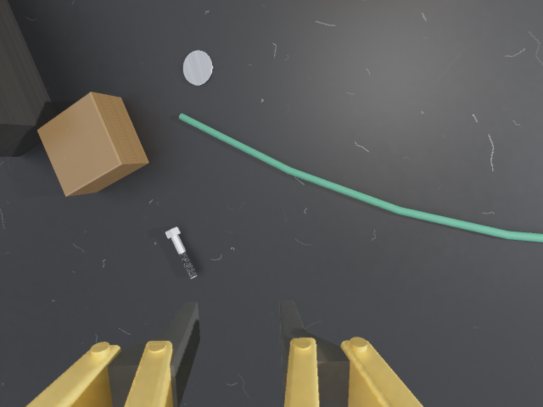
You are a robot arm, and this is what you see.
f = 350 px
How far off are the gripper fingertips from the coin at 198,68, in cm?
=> Around 18.0 cm to the coin at 198,68.
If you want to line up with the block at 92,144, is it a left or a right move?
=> Left, as far as I can tell.
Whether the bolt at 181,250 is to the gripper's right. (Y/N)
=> N
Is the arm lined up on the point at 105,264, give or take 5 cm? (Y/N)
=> N
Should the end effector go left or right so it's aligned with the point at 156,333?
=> I'm going with left.
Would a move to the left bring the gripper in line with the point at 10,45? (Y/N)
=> Y
